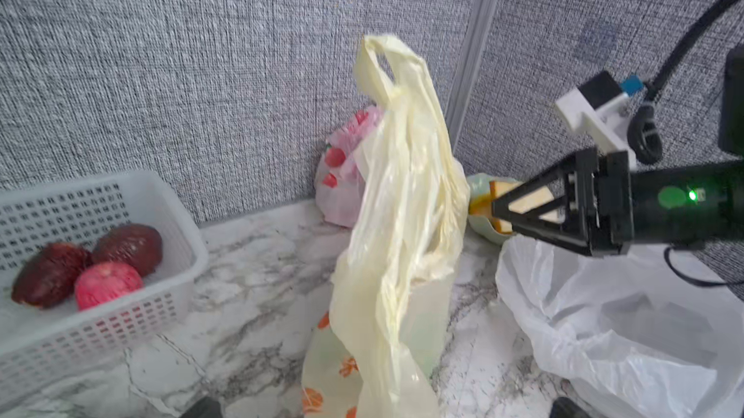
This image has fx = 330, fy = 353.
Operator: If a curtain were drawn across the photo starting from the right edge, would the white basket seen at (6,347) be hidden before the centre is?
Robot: no
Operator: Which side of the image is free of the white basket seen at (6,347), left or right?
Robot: right
